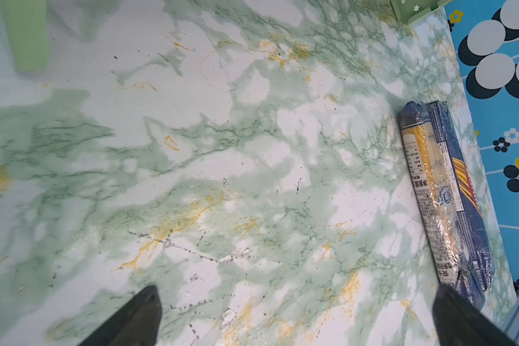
From the camera, how far is the dark blue Barilla package @ (471, 227), in centimetres? No need to be exact.
42 cm
left or right of the jaws: the dark blue Barilla package @ (471, 227)
right
